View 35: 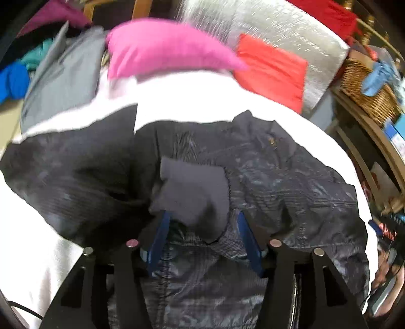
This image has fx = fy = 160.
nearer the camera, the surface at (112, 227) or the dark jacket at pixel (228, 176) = The surface at (112, 227).
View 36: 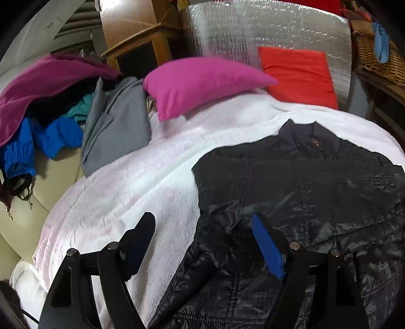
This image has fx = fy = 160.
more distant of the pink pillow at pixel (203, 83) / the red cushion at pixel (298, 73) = The red cushion.
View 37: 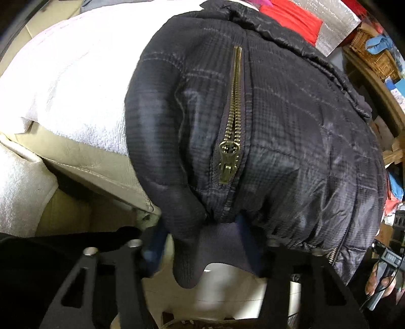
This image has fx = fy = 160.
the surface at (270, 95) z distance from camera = 11.1 cm.
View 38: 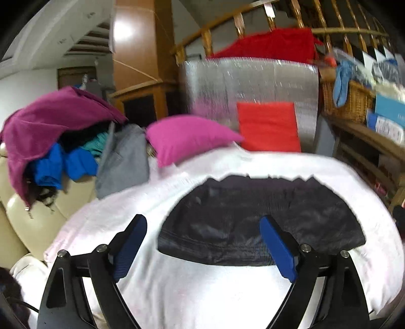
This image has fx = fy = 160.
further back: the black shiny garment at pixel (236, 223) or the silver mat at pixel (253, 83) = The silver mat.
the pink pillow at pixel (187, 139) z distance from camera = 59.8 cm.
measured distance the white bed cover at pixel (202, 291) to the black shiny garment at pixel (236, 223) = 15.7 cm.
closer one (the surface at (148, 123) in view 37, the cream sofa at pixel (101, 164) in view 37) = The surface at (148, 123) in view 37.
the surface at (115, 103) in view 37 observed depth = 10.6 cm.
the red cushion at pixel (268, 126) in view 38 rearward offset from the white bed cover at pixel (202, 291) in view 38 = 62.0 cm.
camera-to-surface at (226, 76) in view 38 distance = 89.3 cm.
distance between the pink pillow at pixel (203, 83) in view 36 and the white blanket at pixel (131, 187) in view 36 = 31.0 cm.
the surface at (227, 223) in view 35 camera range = 16.0 cm.
